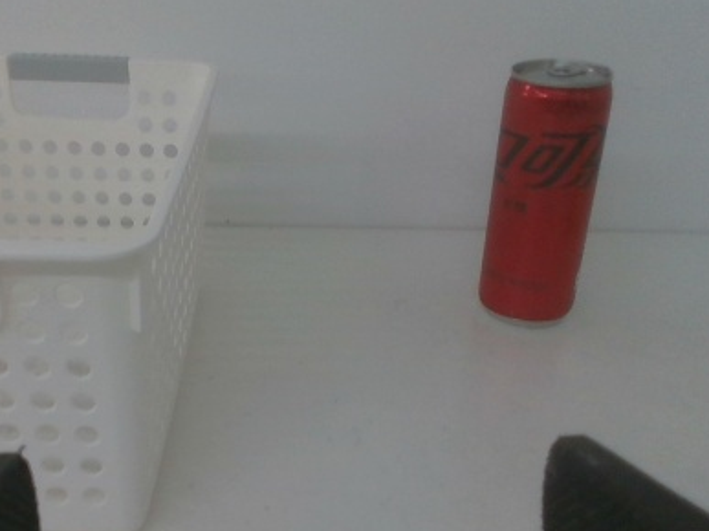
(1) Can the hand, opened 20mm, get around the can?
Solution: Nope
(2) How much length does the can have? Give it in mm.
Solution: 151
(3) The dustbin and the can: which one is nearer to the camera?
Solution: dustbin
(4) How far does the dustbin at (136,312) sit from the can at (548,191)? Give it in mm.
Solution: 268
